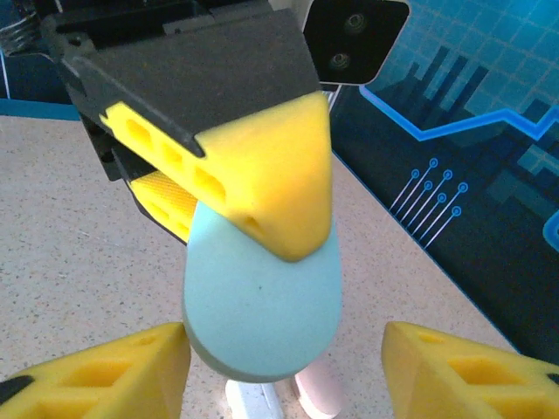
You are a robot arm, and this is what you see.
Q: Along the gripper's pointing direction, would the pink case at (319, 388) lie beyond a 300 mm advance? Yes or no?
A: No
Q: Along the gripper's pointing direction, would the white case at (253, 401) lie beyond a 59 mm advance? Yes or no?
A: Yes
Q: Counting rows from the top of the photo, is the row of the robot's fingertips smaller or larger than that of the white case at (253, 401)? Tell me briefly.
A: The row number is smaller for the robot's fingertips.
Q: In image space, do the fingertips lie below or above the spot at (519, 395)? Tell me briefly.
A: The fingertips appear above the spot at (519, 395) in the image.
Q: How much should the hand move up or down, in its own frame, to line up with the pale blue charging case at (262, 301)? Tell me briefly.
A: Go 15 mm up.
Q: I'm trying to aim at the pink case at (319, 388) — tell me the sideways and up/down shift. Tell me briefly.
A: The move is 36 mm to the right and 230 mm down.
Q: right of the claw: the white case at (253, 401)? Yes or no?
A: No
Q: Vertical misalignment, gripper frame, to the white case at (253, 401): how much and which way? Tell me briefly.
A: Target offset 217 mm down.
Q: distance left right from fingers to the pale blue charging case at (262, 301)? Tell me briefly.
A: About 6 mm to the left, I think.
